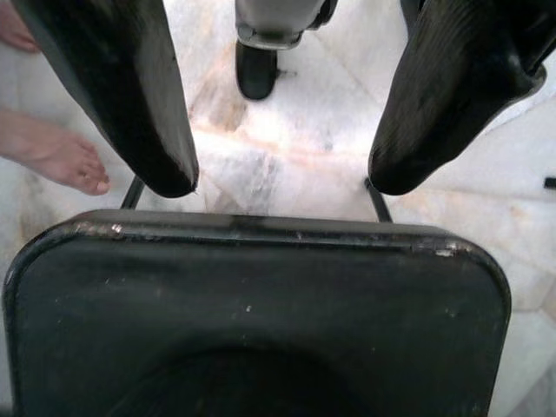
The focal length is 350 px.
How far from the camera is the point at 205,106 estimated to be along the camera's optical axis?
23.33 inches

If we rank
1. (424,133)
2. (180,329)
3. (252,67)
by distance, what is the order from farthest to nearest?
(252,67) > (180,329) > (424,133)

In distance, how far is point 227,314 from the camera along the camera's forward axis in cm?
20.2

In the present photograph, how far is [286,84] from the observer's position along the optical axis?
1.959ft

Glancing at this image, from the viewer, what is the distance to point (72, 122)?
1.895ft

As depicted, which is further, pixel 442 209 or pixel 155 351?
pixel 442 209

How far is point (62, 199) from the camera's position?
0.602 metres

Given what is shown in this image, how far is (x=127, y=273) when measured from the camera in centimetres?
19.9

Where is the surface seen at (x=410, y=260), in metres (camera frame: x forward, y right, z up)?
(0.211, 0.081, -0.029)

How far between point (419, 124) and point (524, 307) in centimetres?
78.9

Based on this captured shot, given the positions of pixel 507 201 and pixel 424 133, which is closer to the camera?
pixel 424 133

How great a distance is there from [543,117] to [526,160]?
81 mm

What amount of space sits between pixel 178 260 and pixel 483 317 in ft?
0.643

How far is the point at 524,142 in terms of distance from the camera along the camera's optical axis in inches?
25.02

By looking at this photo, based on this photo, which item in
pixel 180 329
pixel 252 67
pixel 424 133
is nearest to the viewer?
pixel 424 133

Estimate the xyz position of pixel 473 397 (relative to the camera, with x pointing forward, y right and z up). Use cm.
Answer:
(22.9, 13.2, -12.3)

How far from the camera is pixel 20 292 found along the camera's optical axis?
0.201 meters

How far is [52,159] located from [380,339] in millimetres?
490

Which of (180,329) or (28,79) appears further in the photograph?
(28,79)

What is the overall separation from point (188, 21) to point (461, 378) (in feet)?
1.999

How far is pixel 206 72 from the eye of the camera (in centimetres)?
58.5

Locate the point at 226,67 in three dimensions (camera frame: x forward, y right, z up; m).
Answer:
(0.586, -0.085, 0.245)

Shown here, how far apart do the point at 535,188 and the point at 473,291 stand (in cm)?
57.0
